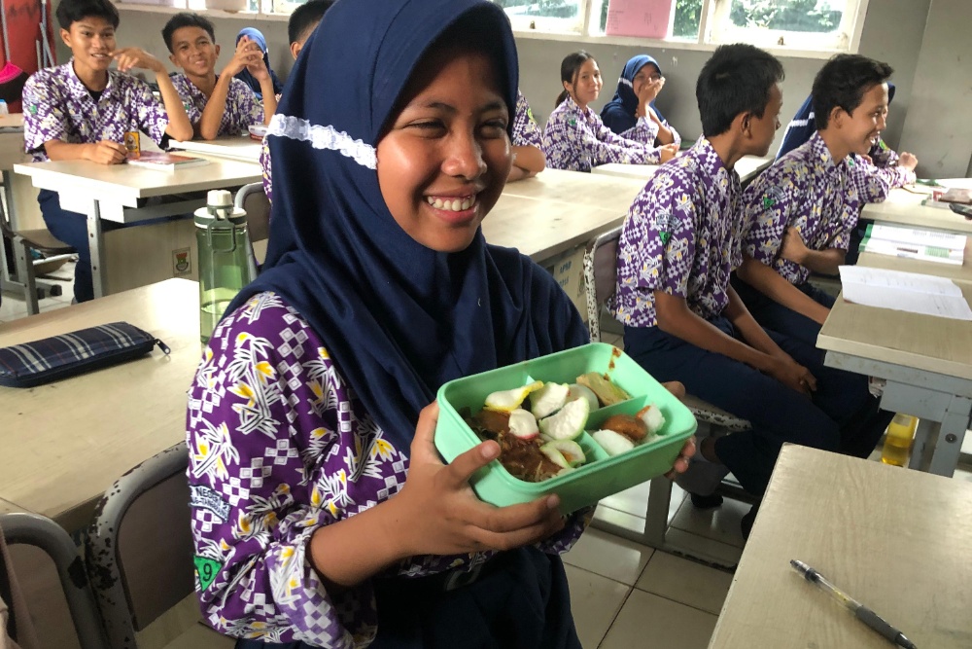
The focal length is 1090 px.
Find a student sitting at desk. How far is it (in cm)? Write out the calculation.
Location: (705, 302)
Edges: (705, 64), (747, 531)
Apparent span = √((747 - 705)² + (531 - 64)²) = 469 px
Physical span ≈ 89.5 cm
Distance from the camera = focal length × physical span / apparent span = 1090 × 89.5 / 469 = 208.0 cm
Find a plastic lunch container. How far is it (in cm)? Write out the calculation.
Location: (599, 461)
Edges: (435, 428), (696, 426)
Apparent span = √((696 - 435)² + (428 - 426)²) = 261 px
Physical span ≈ 26.9 cm
Distance from the camera = focal length × physical span / apparent span = 1090 × 26.9 / 261 = 112.3 cm
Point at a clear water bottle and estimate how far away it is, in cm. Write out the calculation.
Location: (221, 258)
Edges: (207, 342), (225, 190)
Apparent span = √((225 - 207)² + (342 - 190)²) = 153 px
Physical span ≈ 23.2 cm
Distance from the camera = focal length × physical span / apparent span = 1090 × 23.2 / 153 = 165.3 cm
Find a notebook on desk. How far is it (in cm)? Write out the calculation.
Location: (164, 161)
Edges: (127, 159), (208, 162)
Apparent span = √((208 - 127)² + (162 - 159)²) = 81 px
Physical span ≈ 20.4 cm
Distance from the camera = focal length × physical span / apparent span = 1090 × 20.4 / 81 = 274.5 cm
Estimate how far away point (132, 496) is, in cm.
120.4
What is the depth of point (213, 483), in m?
1.168
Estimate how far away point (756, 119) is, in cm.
215.6
